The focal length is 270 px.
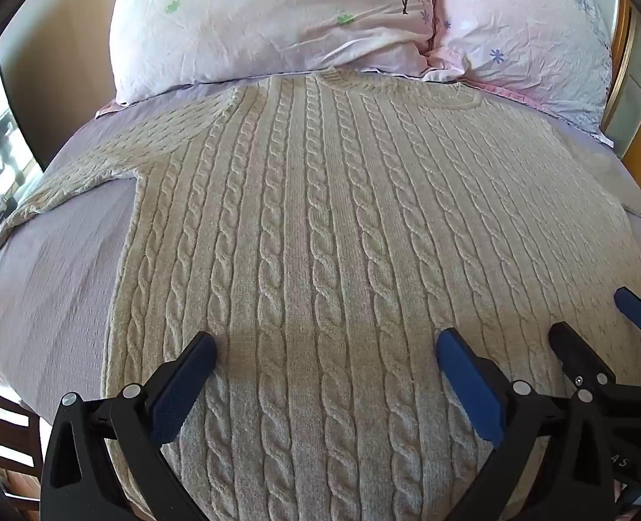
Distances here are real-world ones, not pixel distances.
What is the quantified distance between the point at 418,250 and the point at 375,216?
3.1 cm

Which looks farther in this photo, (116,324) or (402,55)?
(402,55)

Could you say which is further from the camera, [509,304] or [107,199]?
[107,199]

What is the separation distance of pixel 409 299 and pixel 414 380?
3.8 centimetres

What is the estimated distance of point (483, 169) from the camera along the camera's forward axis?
0.172 metres

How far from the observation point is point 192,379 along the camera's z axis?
8.7 cm

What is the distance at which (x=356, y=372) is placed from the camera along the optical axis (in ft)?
0.338

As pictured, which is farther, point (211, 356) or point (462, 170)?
point (462, 170)

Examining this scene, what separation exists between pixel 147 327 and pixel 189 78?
1.157ft

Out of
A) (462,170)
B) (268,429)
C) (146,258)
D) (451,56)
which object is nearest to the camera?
(268,429)

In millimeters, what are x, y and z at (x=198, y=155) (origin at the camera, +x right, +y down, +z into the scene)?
(-99, -85, 187)

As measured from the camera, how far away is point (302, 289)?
0.406 feet

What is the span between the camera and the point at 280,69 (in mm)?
286

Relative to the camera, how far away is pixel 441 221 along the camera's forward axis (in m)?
0.144

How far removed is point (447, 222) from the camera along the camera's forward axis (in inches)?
5.68

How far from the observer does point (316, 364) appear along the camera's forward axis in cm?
10.5

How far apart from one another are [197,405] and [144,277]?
7.8 cm

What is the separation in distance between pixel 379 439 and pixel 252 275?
0.096 metres

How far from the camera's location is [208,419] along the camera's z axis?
9.4 centimetres

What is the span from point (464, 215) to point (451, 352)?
0.306 ft

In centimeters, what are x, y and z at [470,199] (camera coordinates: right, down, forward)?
(10.1, -4.1, 15.5)

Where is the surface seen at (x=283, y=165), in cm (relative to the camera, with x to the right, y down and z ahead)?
(-2.6, -6.5, 17.4)

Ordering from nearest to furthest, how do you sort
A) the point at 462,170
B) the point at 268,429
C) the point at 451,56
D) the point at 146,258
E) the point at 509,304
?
the point at 268,429 → the point at 509,304 → the point at 146,258 → the point at 462,170 → the point at 451,56
